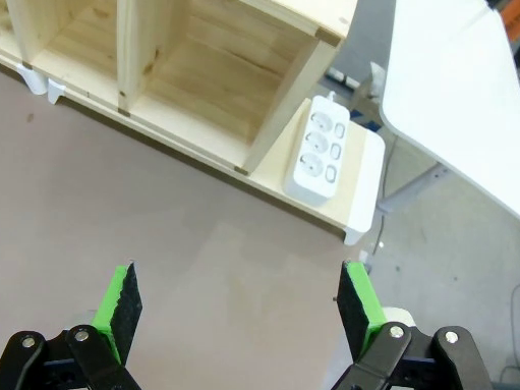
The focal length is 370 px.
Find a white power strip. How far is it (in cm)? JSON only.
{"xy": [315, 158], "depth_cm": 53.1}
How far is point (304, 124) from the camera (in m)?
0.571
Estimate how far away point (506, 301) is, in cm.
170.6
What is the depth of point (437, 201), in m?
1.847
